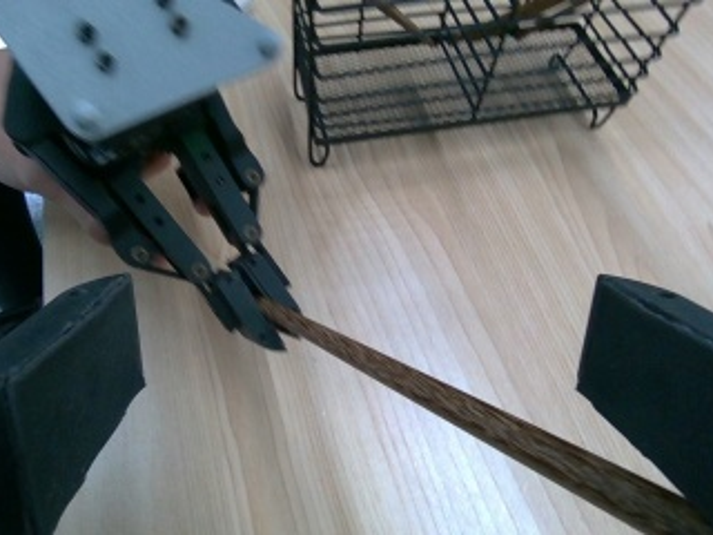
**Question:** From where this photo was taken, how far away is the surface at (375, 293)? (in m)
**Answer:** I'd estimate 0.271 m.

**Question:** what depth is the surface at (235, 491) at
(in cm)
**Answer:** About 21.8 cm from the camera.

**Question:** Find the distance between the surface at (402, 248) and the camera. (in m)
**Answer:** I'd say 0.286 m.

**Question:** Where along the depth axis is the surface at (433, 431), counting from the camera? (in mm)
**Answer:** Roughly 236 mm from the viewpoint.

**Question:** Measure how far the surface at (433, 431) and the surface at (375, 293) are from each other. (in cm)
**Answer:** My estimate is 7.8 cm.

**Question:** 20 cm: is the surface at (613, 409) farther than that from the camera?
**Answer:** No

